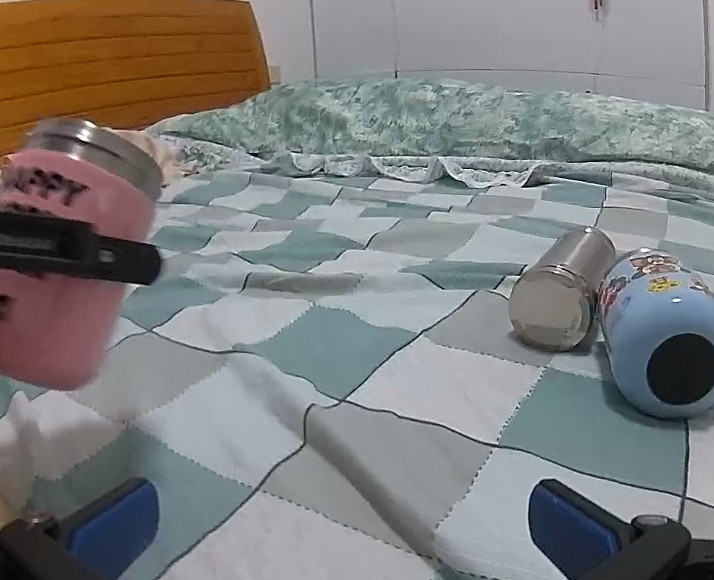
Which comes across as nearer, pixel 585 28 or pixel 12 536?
pixel 12 536

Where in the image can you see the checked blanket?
[344,408]

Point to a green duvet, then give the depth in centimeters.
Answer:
(536, 124), 99.2 centimeters

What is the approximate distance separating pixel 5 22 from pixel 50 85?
0.24 meters

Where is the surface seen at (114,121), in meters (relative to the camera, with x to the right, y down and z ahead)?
(-0.727, -0.524, 1.564)

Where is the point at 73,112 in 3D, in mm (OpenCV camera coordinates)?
(-805, -527, 1434)

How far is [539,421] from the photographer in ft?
0.96

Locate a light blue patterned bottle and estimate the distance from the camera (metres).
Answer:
(669,339), 0.271 metres

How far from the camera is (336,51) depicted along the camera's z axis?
2.40 m

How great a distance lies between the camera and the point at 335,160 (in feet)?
3.60

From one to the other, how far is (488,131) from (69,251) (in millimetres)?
992

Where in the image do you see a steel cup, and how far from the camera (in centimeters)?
(555,294), 37.7 centimeters

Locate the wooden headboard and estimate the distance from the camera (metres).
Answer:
[53, 79], 1.365 metres

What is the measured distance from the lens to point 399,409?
1.023ft

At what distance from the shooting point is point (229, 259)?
2.007 feet

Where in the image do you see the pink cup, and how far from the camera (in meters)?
(51, 329), 0.206 meters

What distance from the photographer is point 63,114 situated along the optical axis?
4.629ft

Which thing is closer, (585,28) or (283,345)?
(283,345)

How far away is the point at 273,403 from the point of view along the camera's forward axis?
0.32 m

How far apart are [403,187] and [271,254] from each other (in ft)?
1.23

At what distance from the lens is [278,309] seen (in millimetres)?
459

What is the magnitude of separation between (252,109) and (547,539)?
1464mm

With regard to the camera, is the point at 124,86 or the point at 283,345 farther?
the point at 124,86
